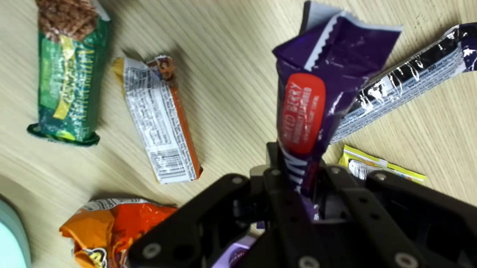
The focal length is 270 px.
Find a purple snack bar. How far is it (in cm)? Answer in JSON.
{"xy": [335, 70], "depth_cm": 10.9}
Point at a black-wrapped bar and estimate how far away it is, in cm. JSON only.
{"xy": [406, 85], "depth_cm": 22.8}
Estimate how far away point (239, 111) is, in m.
0.251
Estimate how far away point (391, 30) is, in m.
0.106
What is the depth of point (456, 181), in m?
0.329
